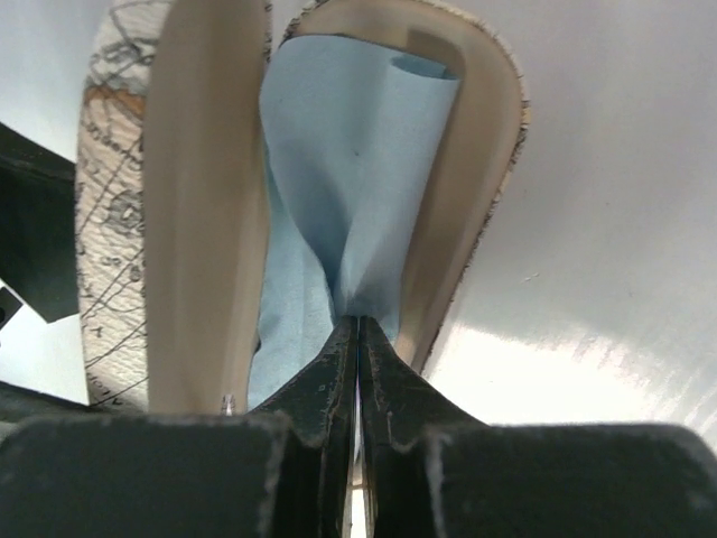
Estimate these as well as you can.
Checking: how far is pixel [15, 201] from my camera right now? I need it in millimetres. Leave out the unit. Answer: 134
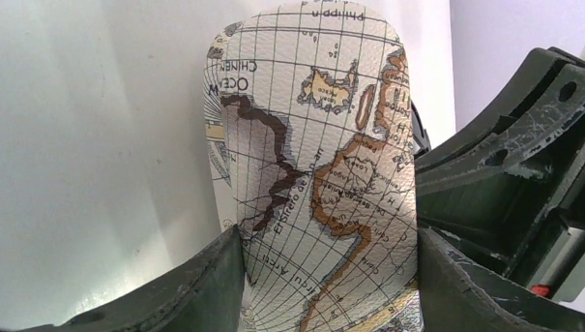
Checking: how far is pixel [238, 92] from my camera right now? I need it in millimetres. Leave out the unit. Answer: 125
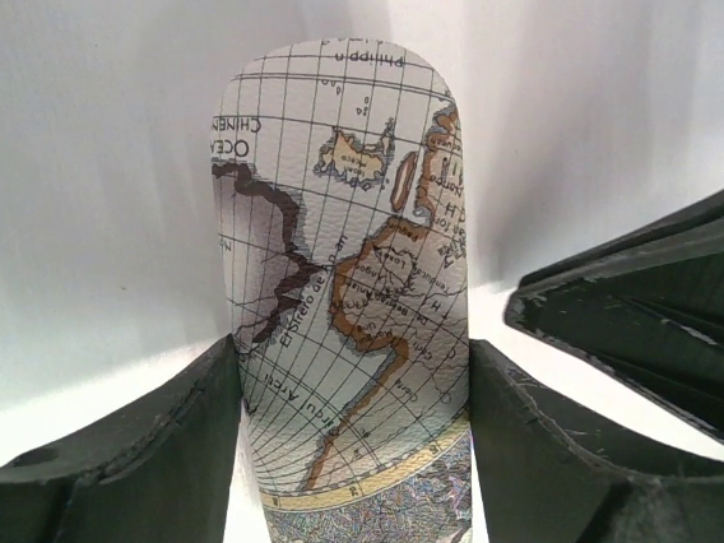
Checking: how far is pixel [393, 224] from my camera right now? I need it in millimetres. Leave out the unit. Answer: 123
